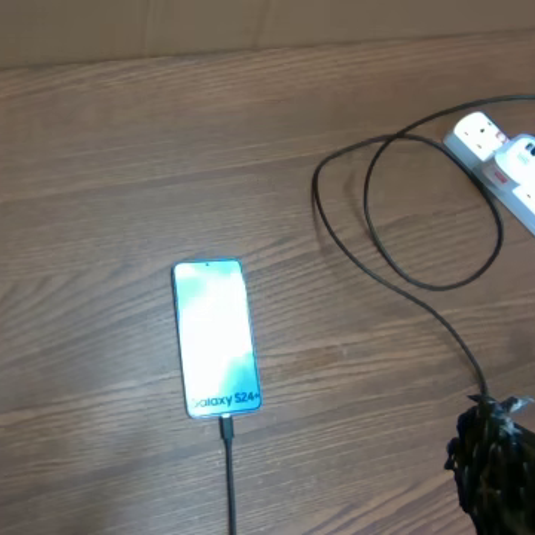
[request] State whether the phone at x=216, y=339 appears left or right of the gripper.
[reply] right
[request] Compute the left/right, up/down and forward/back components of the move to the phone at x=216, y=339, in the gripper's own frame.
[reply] 20 mm to the right / 210 mm down / 340 mm forward
